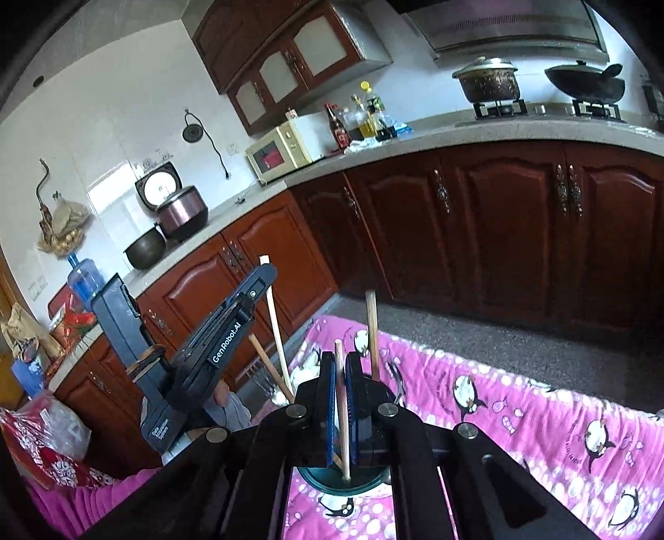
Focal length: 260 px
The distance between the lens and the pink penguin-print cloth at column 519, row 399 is 0.221 m.
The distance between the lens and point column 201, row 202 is 1.036 m.
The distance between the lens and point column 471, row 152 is 0.578 m.
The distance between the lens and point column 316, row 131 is 1.253 m.
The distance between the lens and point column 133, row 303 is 0.125 m.
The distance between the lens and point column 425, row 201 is 0.803 m.
